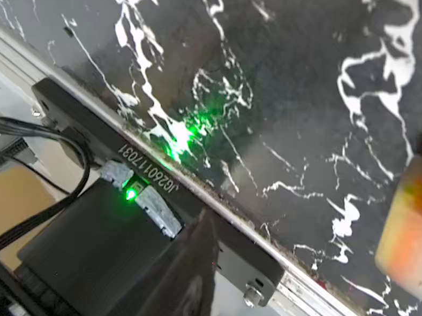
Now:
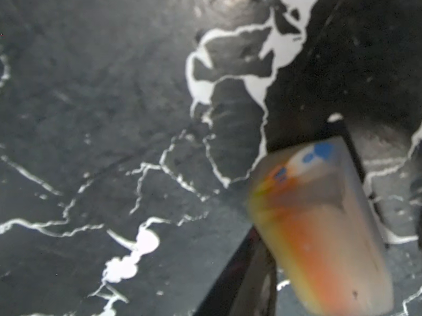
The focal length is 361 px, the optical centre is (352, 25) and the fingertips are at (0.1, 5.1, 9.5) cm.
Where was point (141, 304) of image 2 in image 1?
[361, 257]
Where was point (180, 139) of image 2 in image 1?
[350, 139]
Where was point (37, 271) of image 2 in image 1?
[297, 217]
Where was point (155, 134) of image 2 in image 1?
[334, 134]
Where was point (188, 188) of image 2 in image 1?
[366, 176]
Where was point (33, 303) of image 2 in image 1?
[301, 237]
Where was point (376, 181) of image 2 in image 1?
out of view
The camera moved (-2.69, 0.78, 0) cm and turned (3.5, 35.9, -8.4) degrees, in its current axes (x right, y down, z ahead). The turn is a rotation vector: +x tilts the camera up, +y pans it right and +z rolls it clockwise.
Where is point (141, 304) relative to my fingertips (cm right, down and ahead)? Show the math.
In image 1: (361, 257)
Lens distortion: small
Without the rotation = (361, 257) rotated by (-3.5, -35.9, 8.4) degrees = (45, 335)
Disparity in x = 45 − 141 = -96 px
Pixels from centre = 45 − 352 = -307 px
Depth = (focal length × move right − pixels from centre × move ahead) / disparity = (361 × (-2.69) − (-307) × 0) / (-96) = (-971.09 − 0) / (-96) = -971.09 / (-96) = 10.1 cm
Right of the camera ≈ -5.9 cm
Down from the camera ≈ 7.3 cm
From the fingertips = (right, down, depth) − fingertips = (-5.9, 7.3, 10.1) − (0.1, 5.1, 9.5) = (-6.0, 2.2, 0.6) cm
Between the fingers? no
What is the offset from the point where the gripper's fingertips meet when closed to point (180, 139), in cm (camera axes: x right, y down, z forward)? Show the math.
In image 1: (350, 139)
Lens distortion: small
Without the rotation = (350, 139) rotated by (-3.5, -35.9, 8.4) degrees = (58, 176)
Disparity in x = 58 − 180 = -122 px
Pixels from centre = 58 − 352 = -294 px
Depth = (focal length × move right − pixels from centre × move ahead) / disparity = (361 × (-2.69) − (-294) × 0) / (-122) = (-971.09 − 0) / (-122) = -971.09 / (-122) = 8.0 cm
Right of the camera = (x − centre x) × depth / focal length = (180 − 352) × 8.0 / 361 = -3.8 cm
Down from the camera = (y − centre y) × depth / focal length = (139 − 25) × 8.0 / 361 = 2.5 cm
From the fingertips = (right, down, depth) − fingertips = (-3.8, 2.5, 8.0) − (0.1, 5.1, 9.5) = (-3.9, -2.6, -1.5) cm
Between the fingers? no
